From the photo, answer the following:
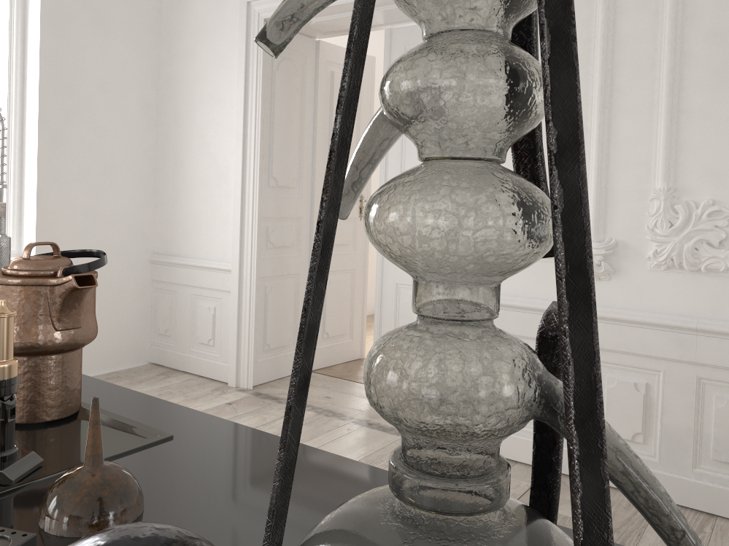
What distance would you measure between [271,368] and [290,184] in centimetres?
128

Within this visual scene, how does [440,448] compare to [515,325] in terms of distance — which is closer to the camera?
[440,448]

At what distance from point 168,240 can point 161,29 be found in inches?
61.3

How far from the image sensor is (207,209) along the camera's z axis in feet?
14.6

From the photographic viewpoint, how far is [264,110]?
4178 millimetres

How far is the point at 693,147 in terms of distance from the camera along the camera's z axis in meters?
2.70

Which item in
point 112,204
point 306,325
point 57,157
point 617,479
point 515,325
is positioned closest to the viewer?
point 617,479

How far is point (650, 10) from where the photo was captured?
108 inches

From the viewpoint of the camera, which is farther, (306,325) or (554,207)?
(306,325)

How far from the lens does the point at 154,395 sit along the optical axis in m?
4.10

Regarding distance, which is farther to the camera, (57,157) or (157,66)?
(157,66)

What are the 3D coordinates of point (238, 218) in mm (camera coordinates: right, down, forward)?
(-822, -359, 4206)

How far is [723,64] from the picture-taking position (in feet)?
8.56

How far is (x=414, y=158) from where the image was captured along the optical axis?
13.5ft

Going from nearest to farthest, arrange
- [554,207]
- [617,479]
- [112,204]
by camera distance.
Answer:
[554,207] → [617,479] → [112,204]

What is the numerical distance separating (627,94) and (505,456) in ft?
5.99

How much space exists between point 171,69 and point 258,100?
93 cm

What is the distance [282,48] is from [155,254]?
471 cm

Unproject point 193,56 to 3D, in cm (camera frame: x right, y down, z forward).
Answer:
(-121, -152, 444)

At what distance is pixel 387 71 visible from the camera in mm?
341

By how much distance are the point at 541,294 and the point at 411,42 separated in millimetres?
1929

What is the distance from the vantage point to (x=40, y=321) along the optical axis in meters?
1.00

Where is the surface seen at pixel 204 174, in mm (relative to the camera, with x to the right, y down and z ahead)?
(-1110, -684, 4438)
